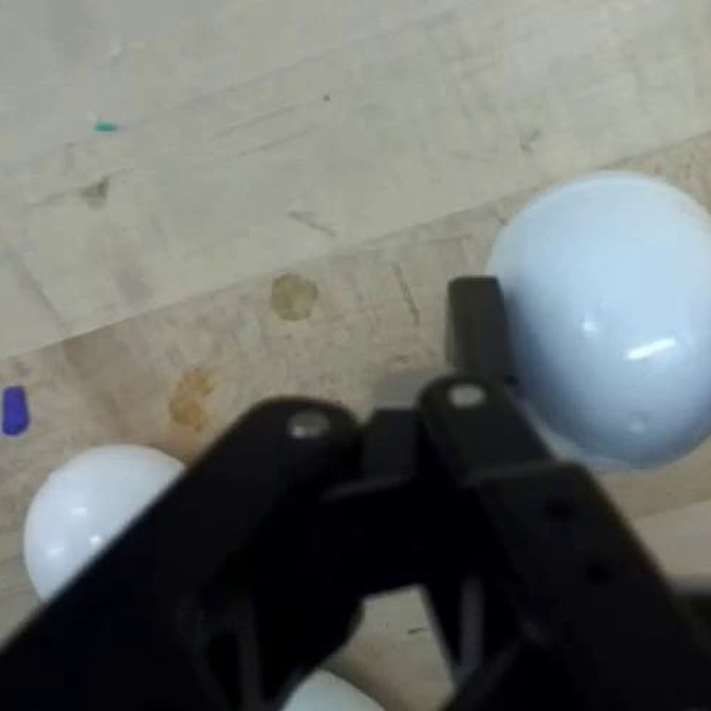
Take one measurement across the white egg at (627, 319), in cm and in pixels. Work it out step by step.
Real span ~ 5.0 cm
Opposite edges: (586, 176), (669, 461)
Apparent span = sqrt((669 - 586)**2 + (461 - 176)**2) = 297 px
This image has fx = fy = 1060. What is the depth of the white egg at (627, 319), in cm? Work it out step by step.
Distance = focal length * real span / apparent span = 1060 * 5.0 / 297 = 17.8 cm
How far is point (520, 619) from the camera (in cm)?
8.8
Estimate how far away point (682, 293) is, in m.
0.170
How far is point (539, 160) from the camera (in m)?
0.252
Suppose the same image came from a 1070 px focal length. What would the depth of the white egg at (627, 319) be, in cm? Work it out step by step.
Distance = focal length * real span / apparent span = 1070 * 5.0 / 297 = 18.0 cm
